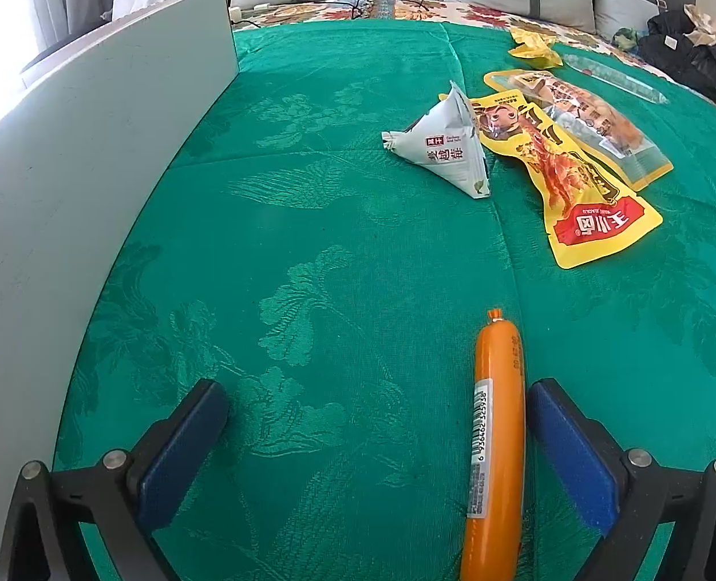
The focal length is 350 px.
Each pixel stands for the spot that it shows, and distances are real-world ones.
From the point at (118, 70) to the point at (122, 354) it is 14.6 cm.
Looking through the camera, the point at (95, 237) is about 13.7 cm away.
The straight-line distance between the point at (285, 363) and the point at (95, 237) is 11.7 cm.
